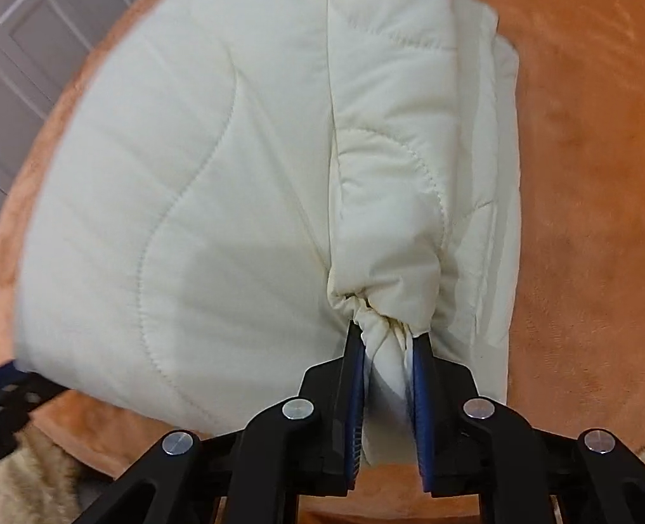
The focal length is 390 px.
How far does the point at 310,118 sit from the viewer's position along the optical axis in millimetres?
122

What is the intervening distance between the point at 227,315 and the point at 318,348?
29 millimetres

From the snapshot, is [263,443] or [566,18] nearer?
[263,443]

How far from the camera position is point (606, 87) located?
0.182 metres

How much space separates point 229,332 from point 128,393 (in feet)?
0.159

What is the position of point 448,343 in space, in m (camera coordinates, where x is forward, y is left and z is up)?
(0.118, -0.039, -0.026)

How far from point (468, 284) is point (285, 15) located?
11.9cm

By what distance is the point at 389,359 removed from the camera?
4.01 inches

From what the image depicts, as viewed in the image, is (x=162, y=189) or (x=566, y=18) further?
(x=566, y=18)

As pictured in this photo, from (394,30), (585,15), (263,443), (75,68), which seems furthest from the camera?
(75,68)

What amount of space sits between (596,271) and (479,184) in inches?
3.18

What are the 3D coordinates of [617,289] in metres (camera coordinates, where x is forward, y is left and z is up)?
(0.140, -0.131, -0.015)

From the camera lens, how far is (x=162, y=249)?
120mm

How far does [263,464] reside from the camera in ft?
0.205

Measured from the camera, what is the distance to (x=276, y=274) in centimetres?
11.9

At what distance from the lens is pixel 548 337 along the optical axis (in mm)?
148

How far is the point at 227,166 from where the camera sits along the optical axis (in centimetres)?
12.2

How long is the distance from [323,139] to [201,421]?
0.101 m

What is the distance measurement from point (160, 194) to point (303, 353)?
70mm

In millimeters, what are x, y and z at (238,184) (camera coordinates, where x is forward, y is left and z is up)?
(121, 27, 24)

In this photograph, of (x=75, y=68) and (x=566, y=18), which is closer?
(x=566, y=18)

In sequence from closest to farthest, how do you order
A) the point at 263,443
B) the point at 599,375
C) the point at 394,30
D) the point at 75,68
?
1. the point at 263,443
2. the point at 394,30
3. the point at 599,375
4. the point at 75,68

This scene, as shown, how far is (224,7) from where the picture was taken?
0.134 meters
